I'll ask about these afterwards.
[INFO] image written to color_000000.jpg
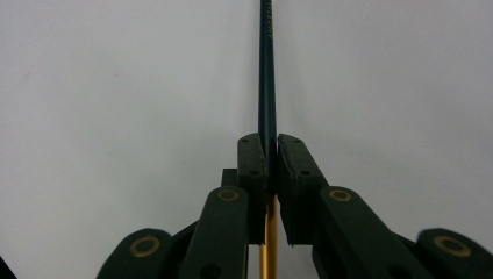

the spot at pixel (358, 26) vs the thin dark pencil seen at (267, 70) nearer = thin dark pencil seen at (267, 70)
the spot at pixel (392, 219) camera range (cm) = 12.1
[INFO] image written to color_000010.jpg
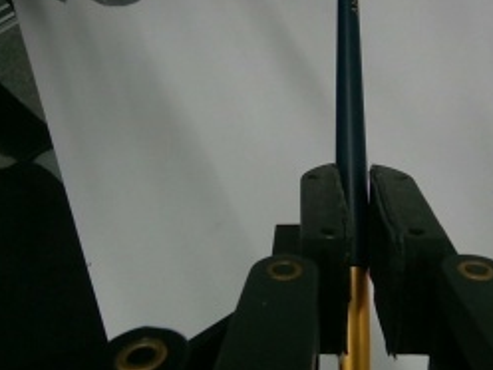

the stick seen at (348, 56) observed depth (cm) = 9.5
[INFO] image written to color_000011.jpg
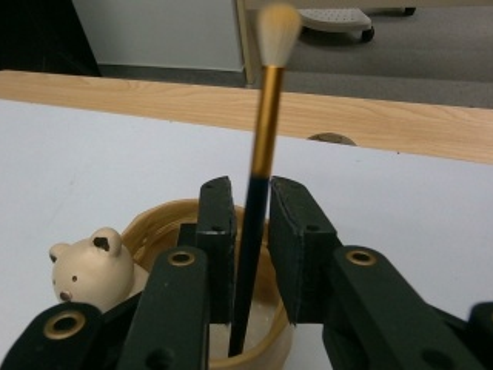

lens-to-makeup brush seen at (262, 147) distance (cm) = 9.1
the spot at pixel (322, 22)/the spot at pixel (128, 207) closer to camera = spot at pixel (128, 207)
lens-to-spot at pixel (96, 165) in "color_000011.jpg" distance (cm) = 29.0
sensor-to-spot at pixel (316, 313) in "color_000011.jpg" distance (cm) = 8.0
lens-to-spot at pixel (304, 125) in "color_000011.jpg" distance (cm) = 32.6
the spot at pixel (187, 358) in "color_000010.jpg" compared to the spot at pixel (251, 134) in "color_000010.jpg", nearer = spot at pixel (187, 358) in "color_000010.jpg"
